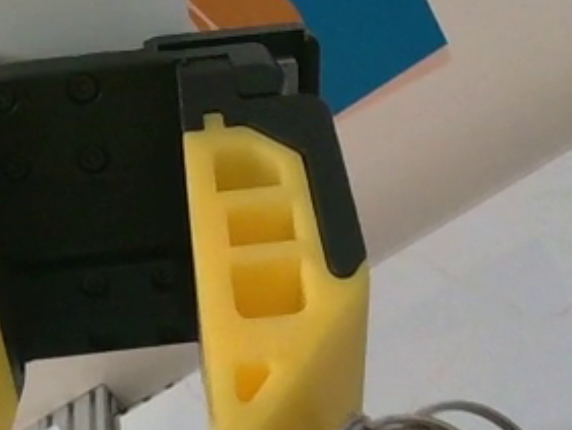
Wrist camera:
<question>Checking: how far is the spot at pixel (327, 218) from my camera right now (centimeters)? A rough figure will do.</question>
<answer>13 centimeters</answer>
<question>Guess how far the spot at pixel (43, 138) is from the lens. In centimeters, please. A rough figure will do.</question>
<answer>15 centimeters</answer>
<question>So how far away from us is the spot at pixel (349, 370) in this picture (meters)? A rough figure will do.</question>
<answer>0.12 meters</answer>
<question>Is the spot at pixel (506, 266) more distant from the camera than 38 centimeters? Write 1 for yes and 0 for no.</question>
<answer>1</answer>
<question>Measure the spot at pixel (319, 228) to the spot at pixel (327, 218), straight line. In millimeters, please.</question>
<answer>2 millimeters</answer>
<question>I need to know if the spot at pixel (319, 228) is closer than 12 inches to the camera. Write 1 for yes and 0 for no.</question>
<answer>1</answer>
